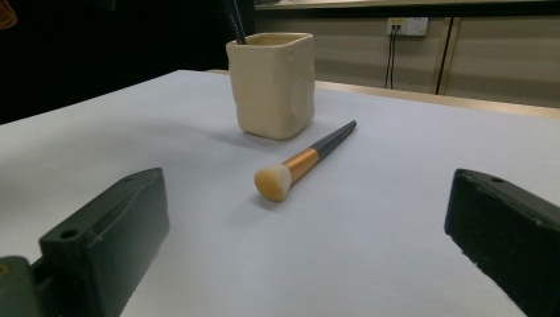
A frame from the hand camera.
Operator: If your eyes travel up the frame, which of the cream square cup or the gold ferrule is the final one they meet?
1. the cream square cup
2. the gold ferrule
Robot: 1.
Operator: Suppose the picture is drawn on a screen starting at its bottom row. Which shows up first, the cream square cup or the gold ferrule?
1. the cream square cup
2. the gold ferrule
Robot: 2.
